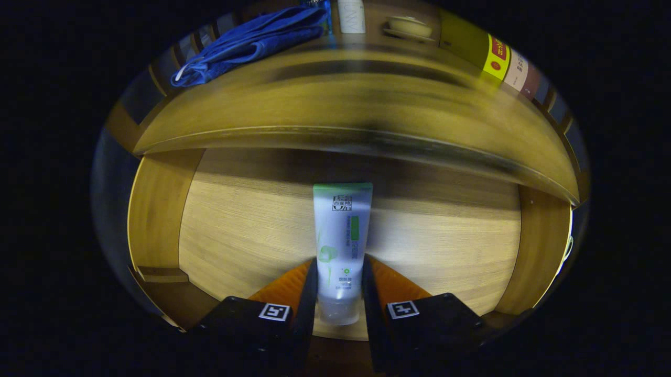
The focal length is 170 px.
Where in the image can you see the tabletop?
(335, 110)

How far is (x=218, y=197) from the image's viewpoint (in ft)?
0.689

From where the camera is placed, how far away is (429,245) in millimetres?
167

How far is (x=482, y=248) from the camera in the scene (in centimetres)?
15.4

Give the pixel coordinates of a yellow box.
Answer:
[484,55]

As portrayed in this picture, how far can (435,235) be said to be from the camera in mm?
168

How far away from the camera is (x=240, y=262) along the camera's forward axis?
18.2cm

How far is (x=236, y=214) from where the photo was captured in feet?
0.654

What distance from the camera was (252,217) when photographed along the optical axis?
196mm

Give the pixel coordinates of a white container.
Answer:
[350, 15]

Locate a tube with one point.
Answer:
(341, 245)

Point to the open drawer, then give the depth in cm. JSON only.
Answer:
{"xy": [251, 230], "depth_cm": 19.1}

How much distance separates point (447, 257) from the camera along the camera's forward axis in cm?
16.0

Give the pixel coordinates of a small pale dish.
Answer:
(410, 26)
